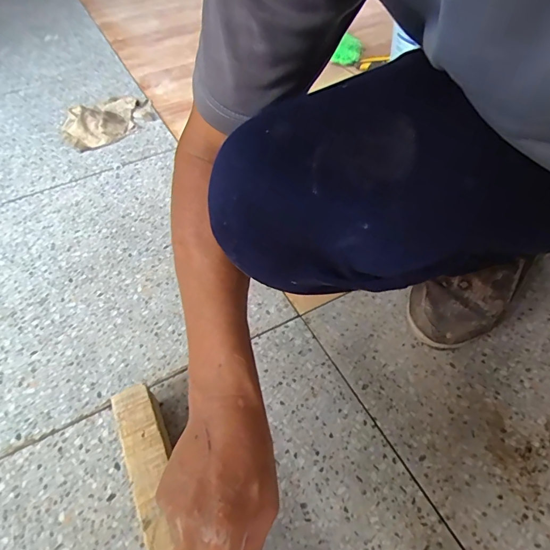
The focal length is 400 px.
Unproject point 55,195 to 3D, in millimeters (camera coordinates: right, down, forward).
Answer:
(-420, -152, 761)

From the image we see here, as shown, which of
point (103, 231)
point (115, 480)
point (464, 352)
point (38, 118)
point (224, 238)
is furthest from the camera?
point (38, 118)

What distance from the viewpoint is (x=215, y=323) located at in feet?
1.065

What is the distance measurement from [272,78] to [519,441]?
0.447m

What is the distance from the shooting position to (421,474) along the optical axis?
421 millimetres

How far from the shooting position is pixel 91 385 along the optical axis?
0.504m

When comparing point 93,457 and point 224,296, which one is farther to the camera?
point 93,457

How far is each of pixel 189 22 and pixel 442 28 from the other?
4.614ft

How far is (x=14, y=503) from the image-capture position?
42.1 cm

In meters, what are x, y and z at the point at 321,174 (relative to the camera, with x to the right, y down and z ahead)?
(0.027, -0.060, 0.237)

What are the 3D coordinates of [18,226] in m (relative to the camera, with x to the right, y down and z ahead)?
(-0.451, -0.085, 0.702)

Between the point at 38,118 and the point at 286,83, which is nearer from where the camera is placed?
the point at 286,83

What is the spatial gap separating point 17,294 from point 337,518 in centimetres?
54.0

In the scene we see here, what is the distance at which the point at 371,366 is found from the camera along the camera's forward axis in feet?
1.649

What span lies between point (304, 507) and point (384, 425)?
0.125 metres

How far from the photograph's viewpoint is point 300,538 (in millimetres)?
389

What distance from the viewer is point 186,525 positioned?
262 millimetres

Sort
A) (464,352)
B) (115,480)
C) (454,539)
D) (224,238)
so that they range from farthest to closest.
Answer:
1. (464,352)
2. (115,480)
3. (454,539)
4. (224,238)

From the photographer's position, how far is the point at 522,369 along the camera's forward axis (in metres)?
0.489

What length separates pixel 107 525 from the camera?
1.325 feet

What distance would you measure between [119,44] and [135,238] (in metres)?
0.989

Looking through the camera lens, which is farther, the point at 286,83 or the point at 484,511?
the point at 484,511

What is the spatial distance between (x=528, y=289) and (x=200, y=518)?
52.8 centimetres
